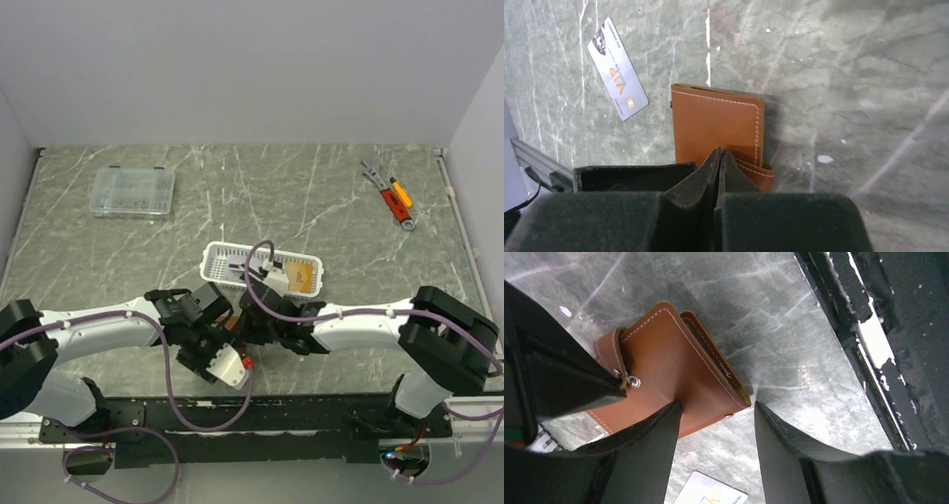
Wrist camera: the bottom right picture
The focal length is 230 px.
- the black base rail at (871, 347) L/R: right
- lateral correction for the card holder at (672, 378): left 0.03 metres
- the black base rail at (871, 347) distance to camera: 0.12 metres
